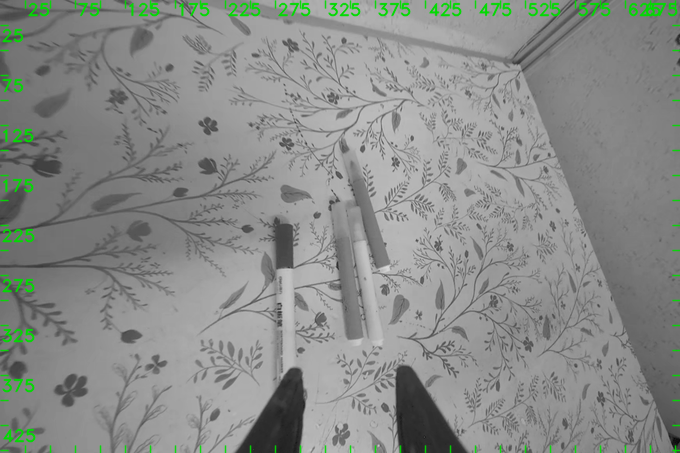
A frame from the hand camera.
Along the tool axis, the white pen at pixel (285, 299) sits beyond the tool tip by 5.0 inches.
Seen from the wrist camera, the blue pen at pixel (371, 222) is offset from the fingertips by 0.9 inches right.
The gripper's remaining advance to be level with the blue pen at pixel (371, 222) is 7.8 inches.
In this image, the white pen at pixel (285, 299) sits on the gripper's left.
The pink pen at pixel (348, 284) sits 6.5 inches from the gripper's fingertips.
